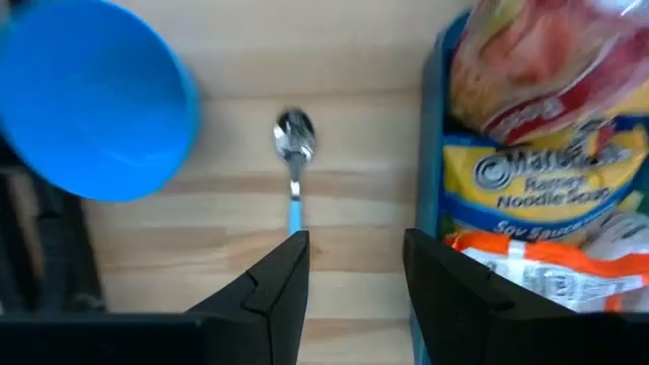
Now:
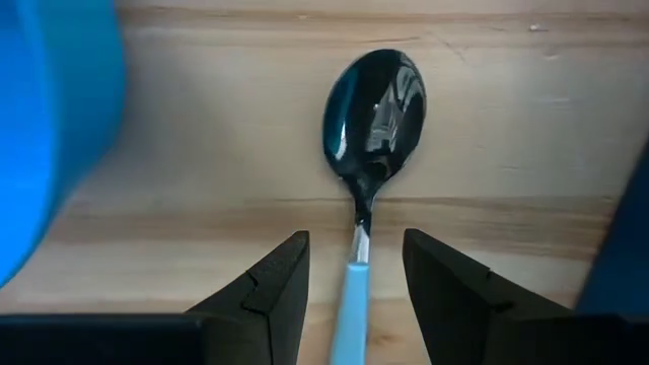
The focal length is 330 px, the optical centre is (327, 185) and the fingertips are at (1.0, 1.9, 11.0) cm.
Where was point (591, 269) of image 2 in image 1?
[416, 208]
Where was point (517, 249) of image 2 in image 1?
[374, 198]
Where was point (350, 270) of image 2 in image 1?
[291, 205]
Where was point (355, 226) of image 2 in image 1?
[292, 183]
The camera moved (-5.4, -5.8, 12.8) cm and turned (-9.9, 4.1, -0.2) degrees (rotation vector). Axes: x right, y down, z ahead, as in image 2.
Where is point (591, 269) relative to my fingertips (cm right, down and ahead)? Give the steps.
Same point in image 1: (416, 208)
Lens distortion: small
With the camera's turn undone = (416, 208) rotated by (9.9, -4.1, 0.2) degrees = (391, 151)
Disparity in x = 391 − 591 = -200 px
Pixels from centre = 391 − 327 = 64 px
Depth = (focal length × move right − pixels from centre × move ahead) / disparity = (330 × (-5.4) − 64 × 12.8) / (-200) = (-1782 − 819.2) / (-200) = -2601.2 / (-200) = 13.0 cm
Right of the camera ≈ 10.6 cm
Down from the camera ≈ 3.3 cm
From the fingertips = (right, down, depth) − fingertips = (10.6, 3.3, 13.0) − (1.0, 1.9, 11.0) = (9.6, 1.4, 2.0) cm
Would closing now pinch that exact spot? no
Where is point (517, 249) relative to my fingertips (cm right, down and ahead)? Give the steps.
Same point in image 1: (374, 198)
Lens distortion: small
With the camera's turn undone = (374, 198) rotated by (9.9, -4.1, 0.2) degrees = (350, 141)
Disparity in x = 350 − 517 = -167 px
Pixels from centre = 350 − 327 = 23 px
Depth = (focal length × move right − pixels from centre × move ahead) / disparity = (330 × (-5.4) − 23 × 12.8) / (-167) = (-1782 − 294.4) / (-167) = -2076.4 / (-167) = 12.4 cm
Right of the camera = (x − centre x) × depth / focal length = (517 − 327) × 12.4 / 330 = 7.1 cm
Down from the camera = (y − centre y) × depth / focal length = (249 − 185) × 12.4 / 330 = 2.4 cm
From the fingertips = (right, down, depth) − fingertips = (7.1, 2.4, 12.4) − (1.0, 1.9, 11.0) = (6.1, 0.5, 1.4) cm
Would closing now pinch that exact spot? no
